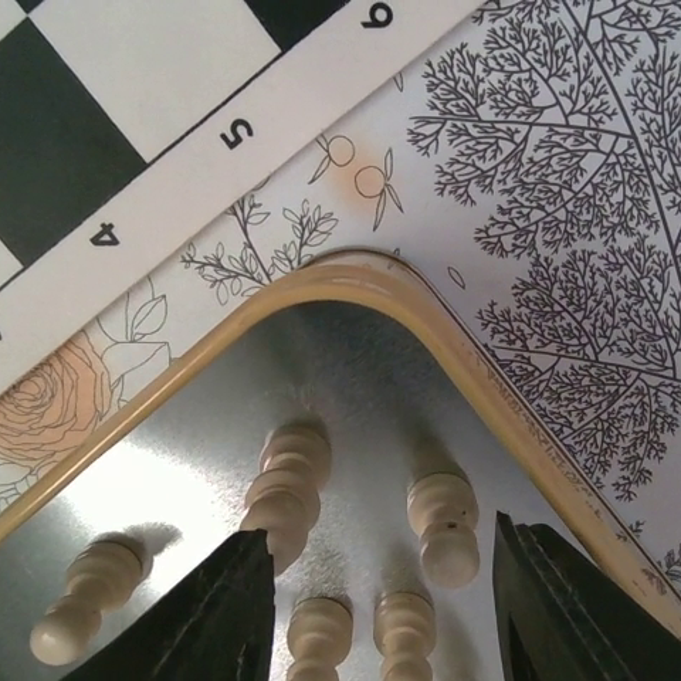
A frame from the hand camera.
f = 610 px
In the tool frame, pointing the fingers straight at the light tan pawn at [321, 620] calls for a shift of 18 millimeters to the left and 50 millimeters down.
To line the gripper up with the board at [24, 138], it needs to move 80 millimeters to the left.
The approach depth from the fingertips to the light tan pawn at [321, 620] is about 31 millimeters.
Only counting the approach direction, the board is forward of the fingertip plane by 61 millimeters.
